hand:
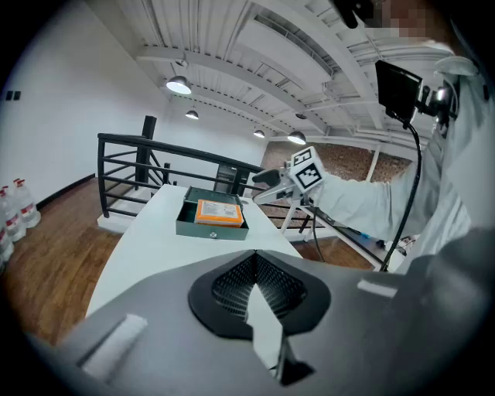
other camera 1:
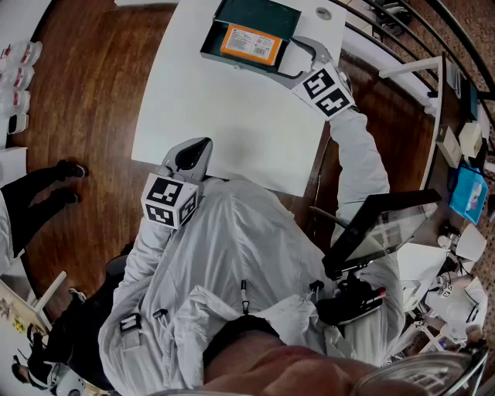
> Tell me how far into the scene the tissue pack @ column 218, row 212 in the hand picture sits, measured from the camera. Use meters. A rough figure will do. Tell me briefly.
0.4 m, roughly.
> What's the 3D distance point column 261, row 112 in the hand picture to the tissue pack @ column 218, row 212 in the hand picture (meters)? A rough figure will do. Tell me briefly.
approx 4.4 m
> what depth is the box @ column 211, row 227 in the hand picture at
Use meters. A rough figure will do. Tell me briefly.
0.4 m, roughly.
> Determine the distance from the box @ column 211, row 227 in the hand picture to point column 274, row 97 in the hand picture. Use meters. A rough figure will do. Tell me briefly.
Approximately 3.1 m.
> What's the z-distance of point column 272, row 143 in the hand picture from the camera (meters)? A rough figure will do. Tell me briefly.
Roughly 5.3 m from the viewpoint.
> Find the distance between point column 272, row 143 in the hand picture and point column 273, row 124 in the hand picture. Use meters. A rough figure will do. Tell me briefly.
Roughly 1.4 m in a straight line.
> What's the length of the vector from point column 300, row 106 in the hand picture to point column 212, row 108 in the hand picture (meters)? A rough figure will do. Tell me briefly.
Roughly 3.4 m in a straight line.
